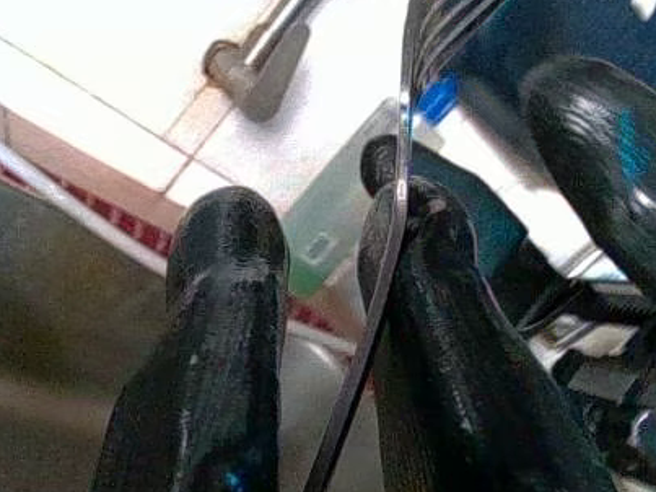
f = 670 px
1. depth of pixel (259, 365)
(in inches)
Looks like 2.6 in.
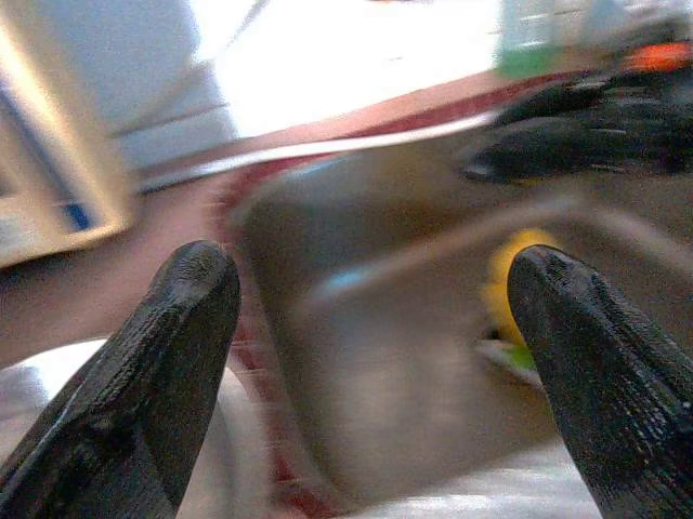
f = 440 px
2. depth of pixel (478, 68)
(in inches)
Looks like 19.7 in.
